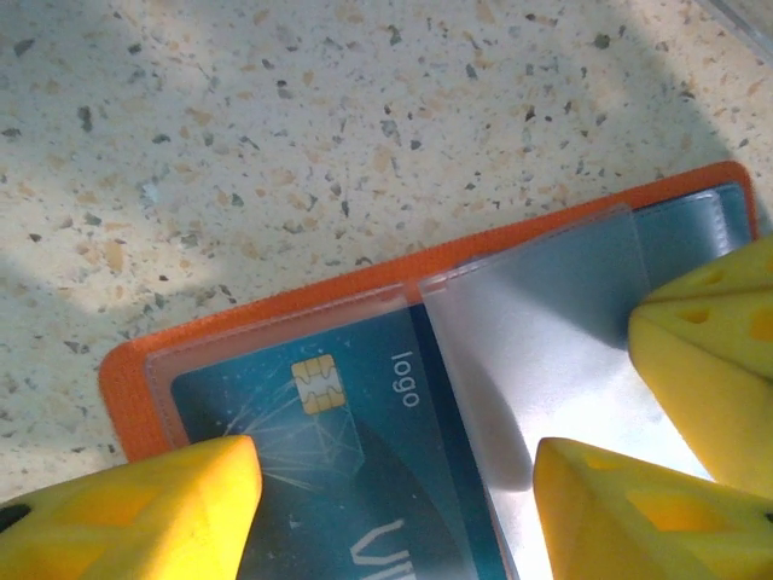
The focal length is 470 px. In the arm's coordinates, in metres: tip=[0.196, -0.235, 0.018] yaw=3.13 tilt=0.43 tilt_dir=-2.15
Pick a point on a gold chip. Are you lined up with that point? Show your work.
Gold chip: pixel (320, 384)
Spot straight below the gripper: (385, 447)
Offset right in the image ~ -0.013 m
Offset up in the image ~ 0.015 m
Image right, in the arm's axes = (cos(yaw), sin(yaw)) = (cos(3.13), sin(3.13)) = (-1.000, 0.012)
Image up, in the arm's axes = (-sin(yaw), cos(yaw)) = (-0.012, -1.000)
Move = offset right * image right + offset up * image up = -0.013 * (-1.000, 0.012) + 0.015 * (-0.012, -1.000) = (0.013, -0.015) m
Goal = tip + move = (0.196, -0.235) + (0.013, -0.015) = (0.209, -0.250) m
Length of the move = sqrt(0.013**2 + (-0.015)**2) = 0.01985 m
Lined up (within 0.02 m)? 0.01985 < 0.02, so yes
